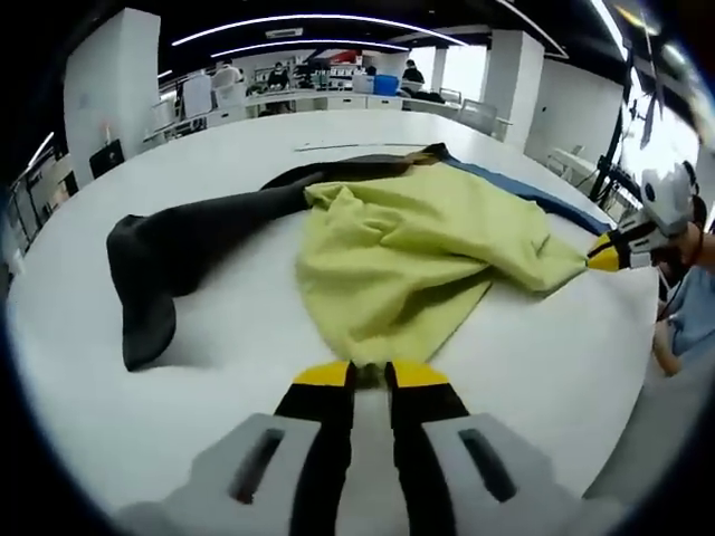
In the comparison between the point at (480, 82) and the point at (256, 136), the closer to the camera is the point at (256, 136).
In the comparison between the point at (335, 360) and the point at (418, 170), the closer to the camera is the point at (335, 360).
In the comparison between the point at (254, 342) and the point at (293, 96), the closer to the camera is the point at (254, 342).
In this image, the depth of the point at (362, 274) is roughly 15.4 cm.
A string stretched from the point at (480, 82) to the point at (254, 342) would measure 581.9 cm.
